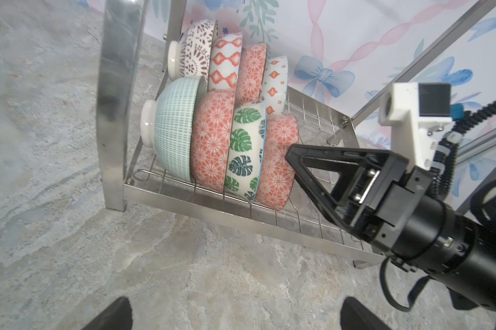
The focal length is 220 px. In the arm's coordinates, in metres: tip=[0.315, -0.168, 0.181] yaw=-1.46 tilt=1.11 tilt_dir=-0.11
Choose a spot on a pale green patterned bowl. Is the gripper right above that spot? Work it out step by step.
Pale green patterned bowl: at (166, 114)
Going straight down, the gripper lands at: (169, 328)
Offset right in the picture ~ -0.048 m
Offset up in the picture ~ 0.154 m
Picture right, in the arm's axes = (cos(yaw), sin(yaw)) = (cos(-1.46), sin(-1.46)) = (0.111, -0.994)
Picture up, in the arm's axes = (-sin(yaw), cos(yaw)) = (0.994, 0.111)
Move = offset right * picture right + offset up * picture up = -0.048 * (0.111, -0.994) + 0.154 * (0.994, 0.111) = (0.148, 0.065) m
Goal = tip + move = (0.315, -0.168) + (0.148, 0.065) = (0.463, -0.103) m
Distance to move = sqrt(0.148**2 + 0.065**2) = 0.162 m
Lined up (within 0.02 m)? 0.162 >= 0.02, so no
